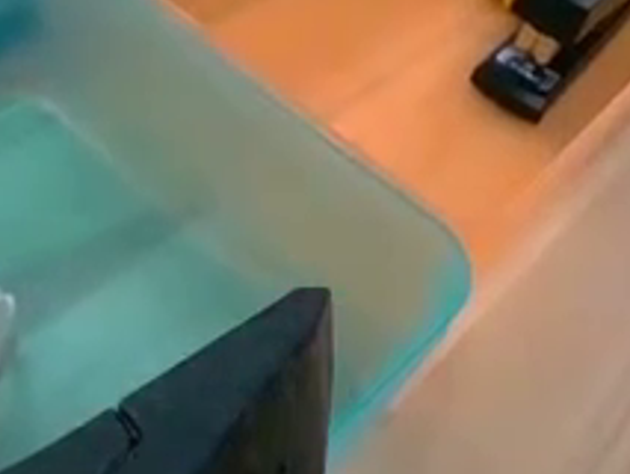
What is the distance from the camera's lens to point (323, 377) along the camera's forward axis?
10.1 centimetres

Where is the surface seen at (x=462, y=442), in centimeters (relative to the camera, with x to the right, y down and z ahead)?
(4.6, 6.3, 29.5)

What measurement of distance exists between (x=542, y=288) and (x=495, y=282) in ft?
0.058

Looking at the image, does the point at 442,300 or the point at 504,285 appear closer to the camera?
the point at 442,300

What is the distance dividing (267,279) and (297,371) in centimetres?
22.7

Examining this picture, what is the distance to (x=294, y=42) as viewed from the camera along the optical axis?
38.7cm

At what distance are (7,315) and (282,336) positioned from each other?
198mm

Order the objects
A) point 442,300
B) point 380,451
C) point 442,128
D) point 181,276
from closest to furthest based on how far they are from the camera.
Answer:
point 442,300 → point 380,451 → point 181,276 → point 442,128

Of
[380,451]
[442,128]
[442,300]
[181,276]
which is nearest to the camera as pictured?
[442,300]

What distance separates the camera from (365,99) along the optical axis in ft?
1.230

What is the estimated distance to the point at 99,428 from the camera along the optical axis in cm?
7.7

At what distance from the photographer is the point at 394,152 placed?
361 mm

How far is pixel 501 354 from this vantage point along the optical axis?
1.036 ft

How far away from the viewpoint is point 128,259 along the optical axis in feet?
1.038

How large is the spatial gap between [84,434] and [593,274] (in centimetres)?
29.1

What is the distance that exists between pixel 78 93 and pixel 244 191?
0.076 meters

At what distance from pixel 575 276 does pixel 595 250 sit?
0.017 m

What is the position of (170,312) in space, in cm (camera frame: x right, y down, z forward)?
(-4.3, 2.3, 30.7)

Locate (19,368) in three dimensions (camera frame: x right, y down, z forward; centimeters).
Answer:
(-8.3, 3.7, 29.1)

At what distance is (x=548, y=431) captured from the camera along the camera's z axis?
0.985 feet

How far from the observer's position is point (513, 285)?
1.095ft

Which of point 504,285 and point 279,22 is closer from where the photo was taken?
point 504,285
